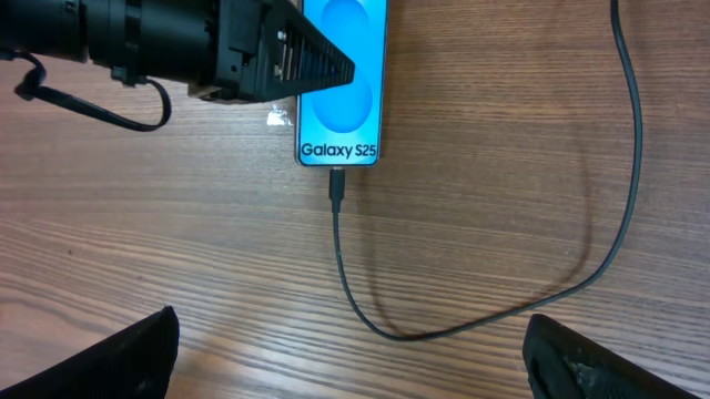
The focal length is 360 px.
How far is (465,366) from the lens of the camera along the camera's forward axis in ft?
0.97

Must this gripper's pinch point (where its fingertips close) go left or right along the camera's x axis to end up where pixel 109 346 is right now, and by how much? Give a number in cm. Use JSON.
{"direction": "left", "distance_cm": 4.8}

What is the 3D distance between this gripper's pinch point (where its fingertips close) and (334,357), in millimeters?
259

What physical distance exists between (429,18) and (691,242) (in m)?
0.24

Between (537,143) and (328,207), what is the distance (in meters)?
0.17

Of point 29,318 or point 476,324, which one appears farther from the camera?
point 29,318

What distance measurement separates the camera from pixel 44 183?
16.23 inches

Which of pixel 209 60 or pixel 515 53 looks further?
pixel 515 53

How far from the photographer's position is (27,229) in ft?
1.40

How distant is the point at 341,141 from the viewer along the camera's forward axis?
272 mm

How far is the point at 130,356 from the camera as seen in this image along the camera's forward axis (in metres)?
0.07

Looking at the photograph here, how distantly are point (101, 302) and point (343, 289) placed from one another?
0.957 ft

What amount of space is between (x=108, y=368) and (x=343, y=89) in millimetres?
232

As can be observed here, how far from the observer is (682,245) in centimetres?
24.5

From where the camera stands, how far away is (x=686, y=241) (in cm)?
24.5

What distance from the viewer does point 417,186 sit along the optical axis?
293 mm

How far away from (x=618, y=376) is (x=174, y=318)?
0.10 metres

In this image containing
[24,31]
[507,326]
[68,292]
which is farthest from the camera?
[68,292]

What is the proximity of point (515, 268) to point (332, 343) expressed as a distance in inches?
6.74

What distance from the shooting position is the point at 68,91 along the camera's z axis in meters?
0.39

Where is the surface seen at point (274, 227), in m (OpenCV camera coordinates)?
(-0.071, 0.027, 0.333)

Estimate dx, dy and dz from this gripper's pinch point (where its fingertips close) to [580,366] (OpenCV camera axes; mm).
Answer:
(47, -1, -22)

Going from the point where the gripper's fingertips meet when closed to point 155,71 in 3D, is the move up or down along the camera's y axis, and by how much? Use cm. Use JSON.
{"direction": "up", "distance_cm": 10.3}

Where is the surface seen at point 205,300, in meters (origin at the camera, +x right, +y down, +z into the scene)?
(-0.148, 0.104, 0.363)

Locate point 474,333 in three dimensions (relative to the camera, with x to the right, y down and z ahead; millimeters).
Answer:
(100, 109, 291)

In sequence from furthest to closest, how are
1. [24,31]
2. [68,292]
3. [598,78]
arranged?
[68,292]
[598,78]
[24,31]

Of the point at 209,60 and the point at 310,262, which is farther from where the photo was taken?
the point at 310,262
